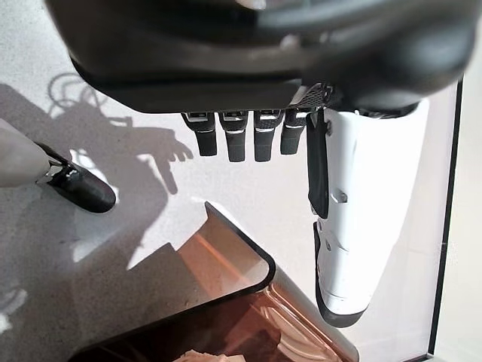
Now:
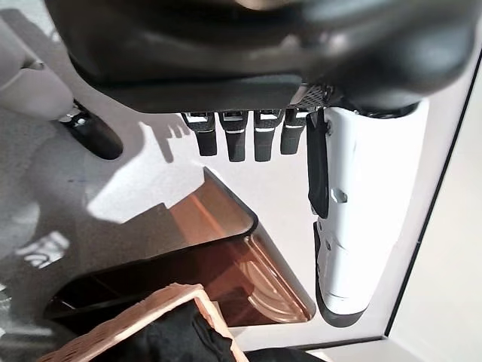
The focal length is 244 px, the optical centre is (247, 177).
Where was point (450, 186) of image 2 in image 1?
[464, 180]
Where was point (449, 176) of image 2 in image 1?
[461, 169]
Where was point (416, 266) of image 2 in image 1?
[447, 271]
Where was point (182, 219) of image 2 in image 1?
[189, 263]
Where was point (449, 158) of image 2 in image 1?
[456, 152]
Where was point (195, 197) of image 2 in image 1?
[200, 236]
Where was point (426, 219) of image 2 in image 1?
[446, 218]
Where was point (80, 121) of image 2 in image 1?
[65, 175]
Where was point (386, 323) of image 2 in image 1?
[428, 340]
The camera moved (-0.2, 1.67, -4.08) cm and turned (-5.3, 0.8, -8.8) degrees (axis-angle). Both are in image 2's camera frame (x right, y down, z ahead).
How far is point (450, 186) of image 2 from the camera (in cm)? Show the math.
In image 1: (464, 180)
Lens distortion: small
With the camera's turn undone = (464, 180) rotated by (5.3, -0.8, 8.8) degrees = (456, 190)
Parallax in x = 456 - 450 = 6 px, too small to triangulate
Depth by eye ≈ 123.5 cm
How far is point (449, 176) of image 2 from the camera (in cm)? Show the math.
In image 1: (461, 169)
Lens distortion: small
With the camera's turn undone = (461, 169) rotated by (5.3, -0.8, 8.8) degrees = (456, 179)
Parallax in x = 456 - 449 = 7 px, too small to triangulate
Depth by eye ≈ 124.5 cm
